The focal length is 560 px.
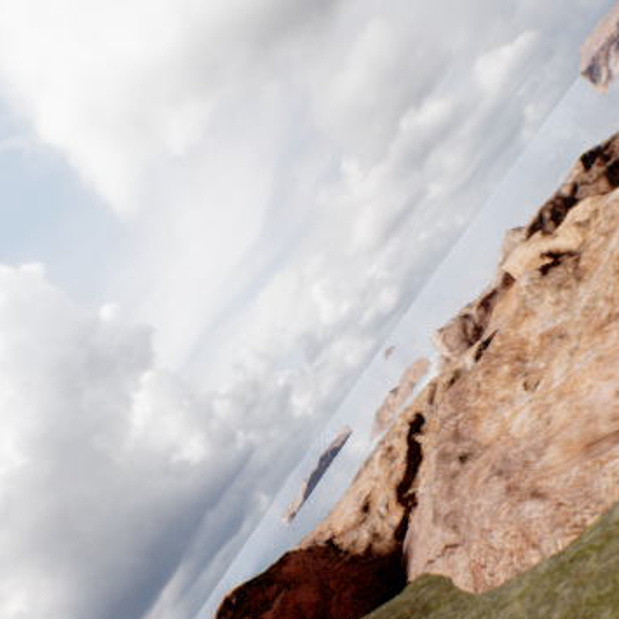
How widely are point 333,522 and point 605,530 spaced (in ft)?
175

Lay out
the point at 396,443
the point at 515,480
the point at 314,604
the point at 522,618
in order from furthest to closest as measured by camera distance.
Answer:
the point at 396,443, the point at 314,604, the point at 515,480, the point at 522,618

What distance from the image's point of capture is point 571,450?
2003cm

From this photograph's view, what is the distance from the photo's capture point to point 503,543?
19.1 m

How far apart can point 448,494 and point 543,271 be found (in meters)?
22.4

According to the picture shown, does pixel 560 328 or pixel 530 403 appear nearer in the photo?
pixel 530 403

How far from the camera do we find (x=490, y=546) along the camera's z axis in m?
19.8

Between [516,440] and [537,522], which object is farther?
[516,440]

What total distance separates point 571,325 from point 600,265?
4.91 meters

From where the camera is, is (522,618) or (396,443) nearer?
(522,618)

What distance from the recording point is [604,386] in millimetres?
22152

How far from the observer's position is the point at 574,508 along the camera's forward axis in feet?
54.2

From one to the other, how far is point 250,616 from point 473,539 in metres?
20.5

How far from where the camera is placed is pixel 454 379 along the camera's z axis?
51.6m

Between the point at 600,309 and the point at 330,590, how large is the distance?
25684 millimetres

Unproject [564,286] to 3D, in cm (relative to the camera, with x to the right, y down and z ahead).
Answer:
(1888, -135, 4211)

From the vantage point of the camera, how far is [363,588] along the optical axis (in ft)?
125

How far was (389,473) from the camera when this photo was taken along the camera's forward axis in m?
54.8

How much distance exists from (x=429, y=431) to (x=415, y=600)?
1323 inches

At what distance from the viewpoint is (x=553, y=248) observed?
69.6m

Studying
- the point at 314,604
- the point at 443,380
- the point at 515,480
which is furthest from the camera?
the point at 443,380

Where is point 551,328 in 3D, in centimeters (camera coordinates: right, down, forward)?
(1671, 160, 3878)

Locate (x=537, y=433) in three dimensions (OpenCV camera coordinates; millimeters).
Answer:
(10167, 5644, 24418)
